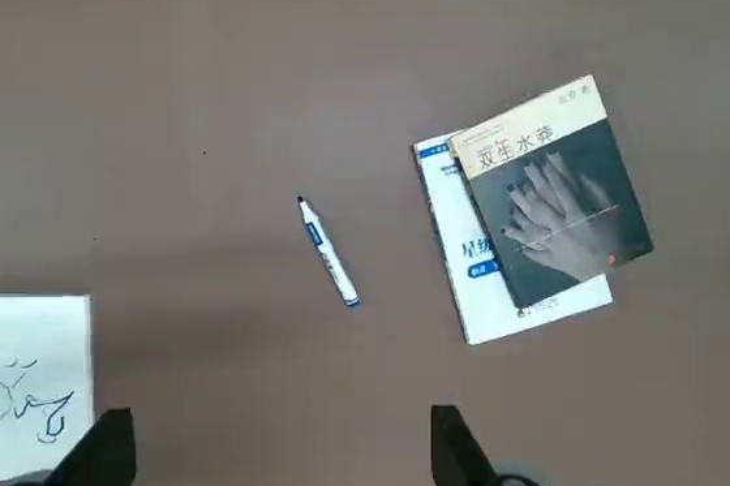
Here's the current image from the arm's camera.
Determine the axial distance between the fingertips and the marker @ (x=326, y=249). 405 mm
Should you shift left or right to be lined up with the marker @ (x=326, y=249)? Right
